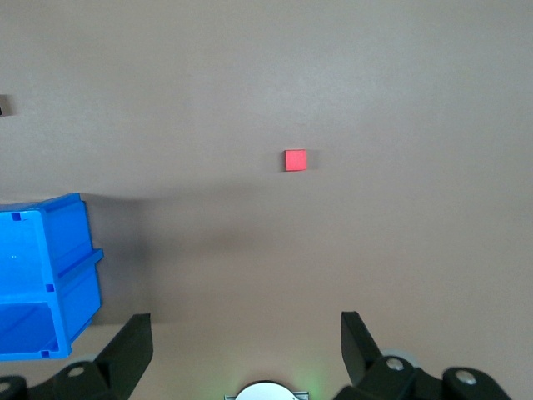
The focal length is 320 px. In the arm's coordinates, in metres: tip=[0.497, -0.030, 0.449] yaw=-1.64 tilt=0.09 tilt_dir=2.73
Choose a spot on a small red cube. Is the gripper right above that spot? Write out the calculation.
Small red cube: at (295, 157)
Going straight down, the gripper lands at: (267, 185)
Gap right in the picture ≈ 0.049 m
Gap up in the picture ≈ 0.054 m
Picture right, in the arm's axes = (cos(yaw), sin(yaw)) = (cos(-1.64), sin(-1.64)) = (-0.069, -0.998)
Picture up, in the arm's axes = (-sin(yaw), cos(yaw)) = (0.998, -0.069)
Move = gap right × picture right + gap up × picture up = 0.049 × (-0.069, -0.998) + 0.054 × (0.998, -0.069) = (0.051, -0.053) m
Goal = tip + move = (0.497, -0.030) + (0.051, -0.053) = (0.548, -0.083) m
Distance to move = √(0.051² + (-0.053)²) = 0.074 m
Lined up (within 0.02 m)? 0.074 ≥ 0.02, so no
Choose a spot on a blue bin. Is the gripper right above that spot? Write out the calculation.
Blue bin: at (48, 257)
Going straight down, the gripper lands at: (267, 185)
Gap right in the picture ≈ -0.325 m
Gap up in the picture ≈ -0.084 m
Picture right, in the arm's axes = (cos(yaw), sin(yaw)) = (cos(-1.64), sin(-1.64)) = (-0.069, -0.998)
Picture up, in the arm's axes = (-sin(yaw), cos(yaw)) = (0.998, -0.069)
Move = gap right × picture right + gap up × picture up = -0.325 × (-0.069, -0.998) + (-0.084) × (0.998, -0.069) = (-0.061, 0.330) m
Goal = tip + move = (0.497, -0.030) + (-0.061, 0.330) = (0.436, 0.300) m
Distance to move = √((-0.061)² + 0.330²) = 0.336 m
Lined up (within 0.02 m)? 0.336 ≥ 0.02, so no
